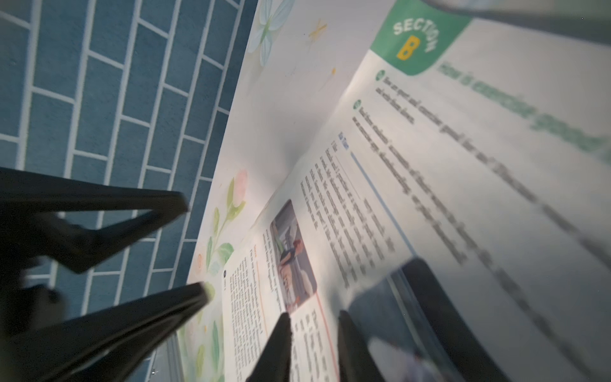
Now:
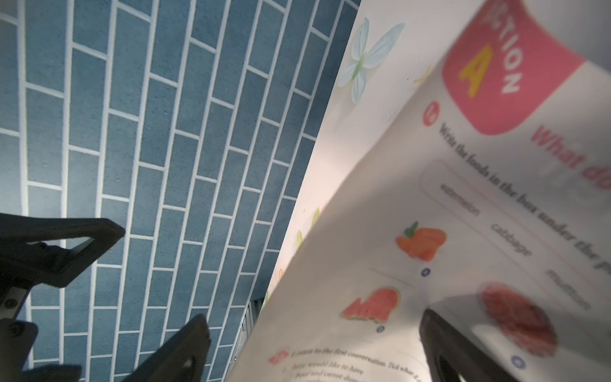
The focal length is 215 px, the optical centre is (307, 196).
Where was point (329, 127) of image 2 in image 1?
[242, 94]
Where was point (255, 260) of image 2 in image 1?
[171, 253]
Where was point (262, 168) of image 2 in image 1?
[170, 144]
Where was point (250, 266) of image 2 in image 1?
[166, 261]
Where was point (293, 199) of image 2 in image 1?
[210, 180]
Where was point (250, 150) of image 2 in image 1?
[152, 122]
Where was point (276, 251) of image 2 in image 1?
[194, 241]
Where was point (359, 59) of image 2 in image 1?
[266, 22]
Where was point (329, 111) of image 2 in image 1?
[241, 80]
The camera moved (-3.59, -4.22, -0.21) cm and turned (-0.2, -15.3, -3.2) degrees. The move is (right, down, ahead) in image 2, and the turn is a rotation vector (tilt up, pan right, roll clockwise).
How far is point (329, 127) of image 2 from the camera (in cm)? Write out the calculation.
Match in image 1: (242, 94)
Lens distortion: small, but non-square pixels can throw off triangulation
Depth ≈ 32.3 cm
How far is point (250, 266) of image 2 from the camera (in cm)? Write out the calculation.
Match in image 1: (166, 261)
Lens distortion: small
Corrected for the turn = (166, 261) rotated by (0.2, 15.3, 3.2) degrees = (235, 247)
Parallax in y = 247 − 266 = -19 px
Pixels from centre = 247 − 196 = 51 px
Depth = (focal length × move down − pixels from centre × move ahead) ÷ parallax = (215 × (-4.22) − 51 × (-0.21)) ÷ (-19) = (-907.3 − (-10.71)) ÷ (-19) = -896.59 ÷ (-19) = 47.2 cm
